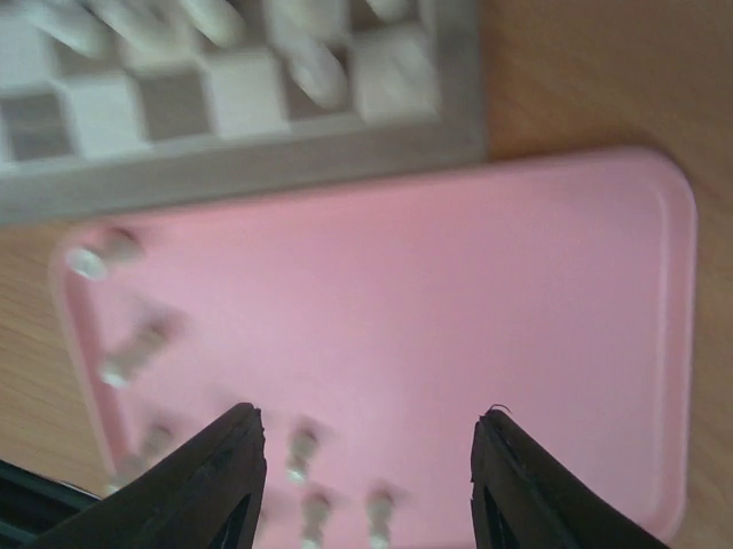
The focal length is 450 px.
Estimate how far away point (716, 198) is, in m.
0.21
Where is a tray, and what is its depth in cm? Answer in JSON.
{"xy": [378, 311], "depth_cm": 22.9}
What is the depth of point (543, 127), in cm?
20.9
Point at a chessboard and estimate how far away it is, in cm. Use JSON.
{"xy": [131, 128], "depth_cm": 19.0}
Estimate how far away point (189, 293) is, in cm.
22.9
